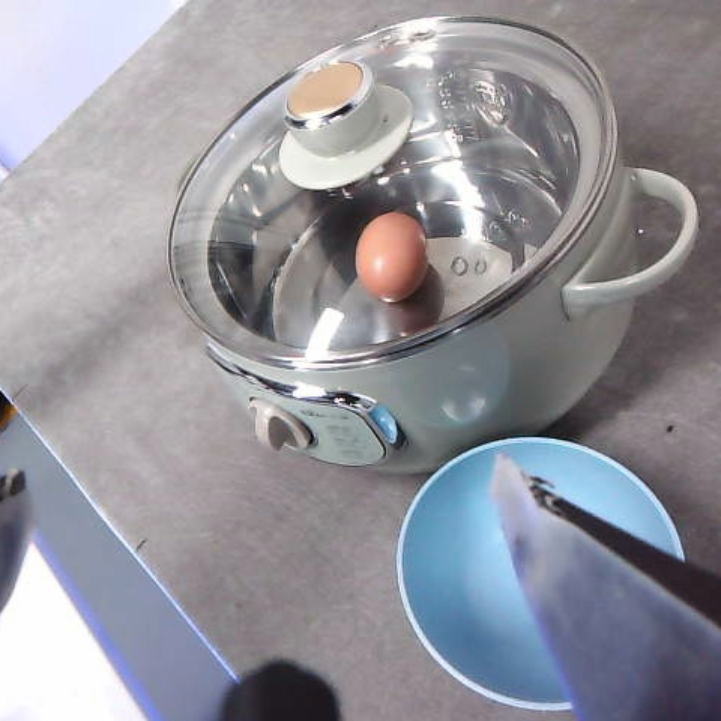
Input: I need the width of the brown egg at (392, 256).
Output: About 4 cm, judging by the image.
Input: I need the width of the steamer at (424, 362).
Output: About 23 cm, judging by the image.
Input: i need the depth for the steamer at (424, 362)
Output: Estimated at 30 cm.
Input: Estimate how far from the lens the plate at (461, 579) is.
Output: That's 34 cm.
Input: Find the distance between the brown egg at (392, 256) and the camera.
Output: Depth: 38 cm.
